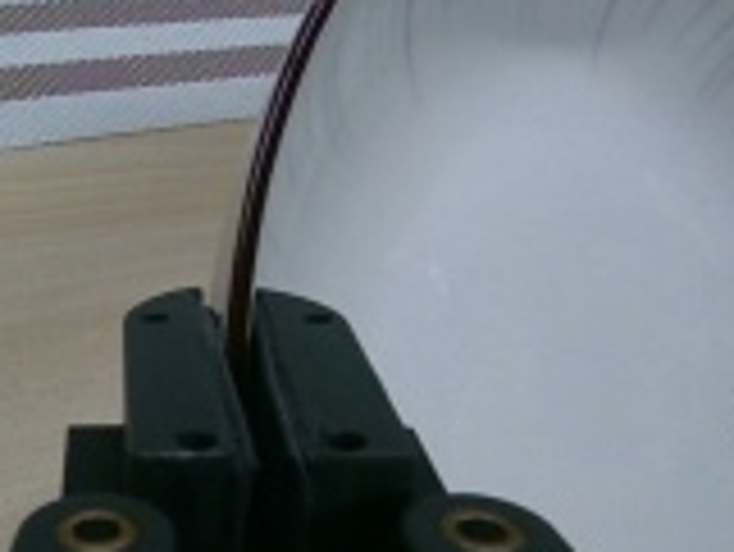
Query: Work out how far the plate at pixel [594, 289] is from the camera's viewpoint. (Unit: inches)
Result: ~7.7 inches.
Query: Range to the point at [344, 271]? (Unit: inches)
Result: ~6.3 inches.
